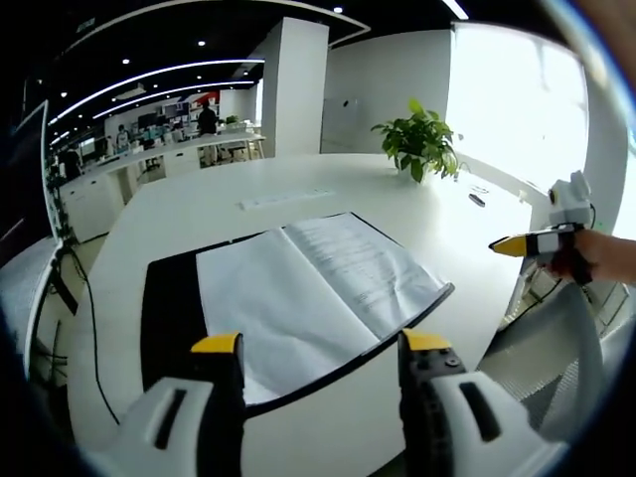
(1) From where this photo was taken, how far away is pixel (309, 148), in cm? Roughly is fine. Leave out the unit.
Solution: 292
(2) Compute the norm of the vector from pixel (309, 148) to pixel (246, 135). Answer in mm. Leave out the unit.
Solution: 953
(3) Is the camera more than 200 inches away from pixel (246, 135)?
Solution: No.
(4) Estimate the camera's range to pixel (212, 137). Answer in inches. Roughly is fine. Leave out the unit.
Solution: 96
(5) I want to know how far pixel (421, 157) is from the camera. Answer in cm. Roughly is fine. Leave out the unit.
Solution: 73
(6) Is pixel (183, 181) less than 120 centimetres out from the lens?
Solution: Yes.
